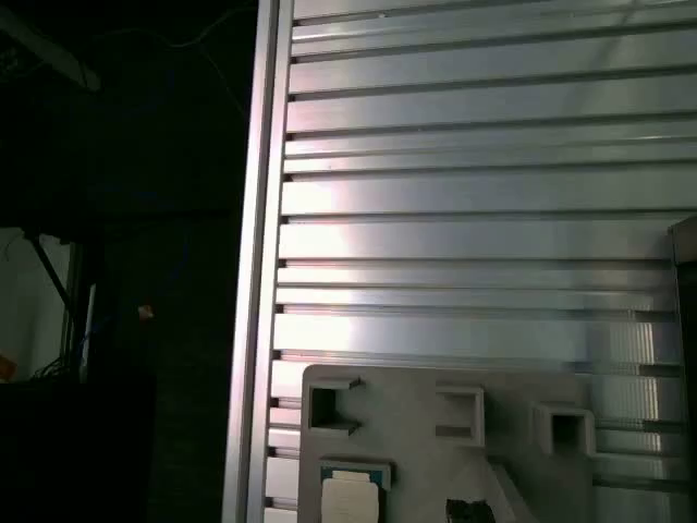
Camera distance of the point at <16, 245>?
1.24 m.
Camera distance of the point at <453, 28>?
0.36 m.
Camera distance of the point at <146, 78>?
1.34 m.
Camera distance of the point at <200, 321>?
1.23 m.
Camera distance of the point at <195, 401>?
1.21 m.
